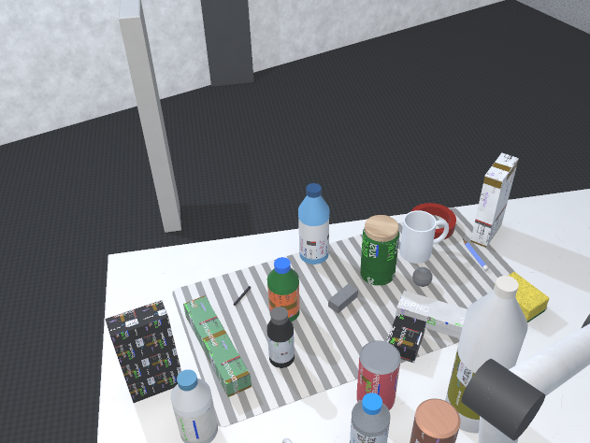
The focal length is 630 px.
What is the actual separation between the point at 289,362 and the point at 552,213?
72.7cm

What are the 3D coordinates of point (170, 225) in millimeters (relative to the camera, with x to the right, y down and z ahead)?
(-499, 18, 2540)

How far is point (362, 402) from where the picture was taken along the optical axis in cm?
94.4

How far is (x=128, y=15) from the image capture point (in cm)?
198.3

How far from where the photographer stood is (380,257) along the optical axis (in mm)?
1225

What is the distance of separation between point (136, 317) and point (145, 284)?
0.311m

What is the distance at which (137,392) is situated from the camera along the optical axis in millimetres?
1078

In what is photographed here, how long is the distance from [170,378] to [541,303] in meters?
0.699

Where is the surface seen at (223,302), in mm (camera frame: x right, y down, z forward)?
(-144, 162, 1262)

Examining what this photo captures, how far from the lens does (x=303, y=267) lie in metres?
1.330

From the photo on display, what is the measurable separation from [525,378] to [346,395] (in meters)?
0.485

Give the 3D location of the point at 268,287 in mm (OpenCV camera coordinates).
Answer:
(-49, 123, 1175)

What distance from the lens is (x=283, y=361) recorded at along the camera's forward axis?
1.126 meters

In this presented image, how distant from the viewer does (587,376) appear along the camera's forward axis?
3.641 ft

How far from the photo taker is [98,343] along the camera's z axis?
2144mm

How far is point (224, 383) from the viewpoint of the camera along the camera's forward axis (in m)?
1.075
